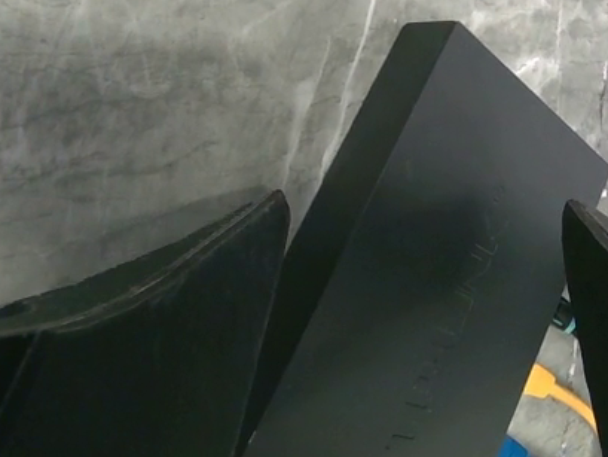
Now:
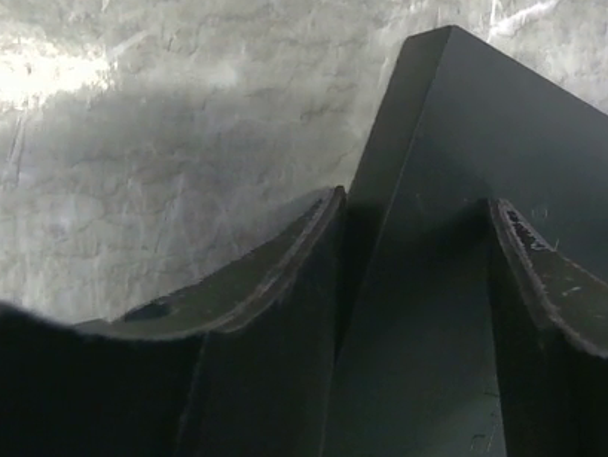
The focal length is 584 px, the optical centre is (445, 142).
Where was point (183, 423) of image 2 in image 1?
on the gripper
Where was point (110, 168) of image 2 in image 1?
out of view
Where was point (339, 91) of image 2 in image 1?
out of view
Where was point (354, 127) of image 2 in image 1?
out of view
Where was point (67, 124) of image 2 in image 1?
out of view
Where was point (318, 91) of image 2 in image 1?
out of view
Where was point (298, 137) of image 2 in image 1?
out of view
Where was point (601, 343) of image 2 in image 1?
on the gripper
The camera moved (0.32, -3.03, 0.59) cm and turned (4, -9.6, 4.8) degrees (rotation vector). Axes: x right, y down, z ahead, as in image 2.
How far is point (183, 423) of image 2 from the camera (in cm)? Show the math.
Same point in image 1: it moves with the camera, so can't triangulate
Estimated depth ≈ 5.8 cm
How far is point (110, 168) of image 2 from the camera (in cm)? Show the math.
Same point in image 1: out of view, so can't triangulate
Estimated depth ≈ 12.8 cm
